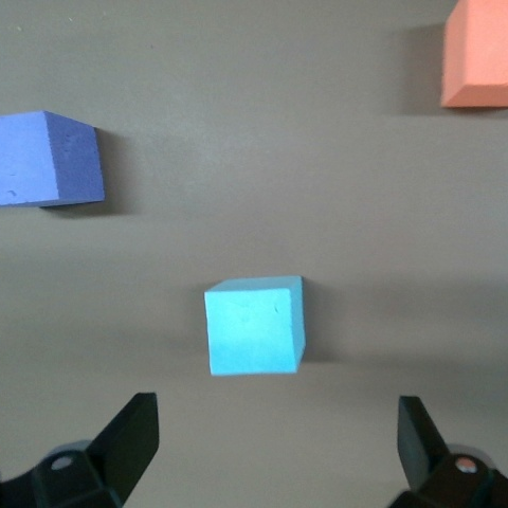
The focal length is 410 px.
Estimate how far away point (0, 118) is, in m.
0.281
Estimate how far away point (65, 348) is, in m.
0.361
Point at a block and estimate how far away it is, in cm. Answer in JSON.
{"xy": [36, 158], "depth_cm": 28.2}
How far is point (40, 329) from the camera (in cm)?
36.2
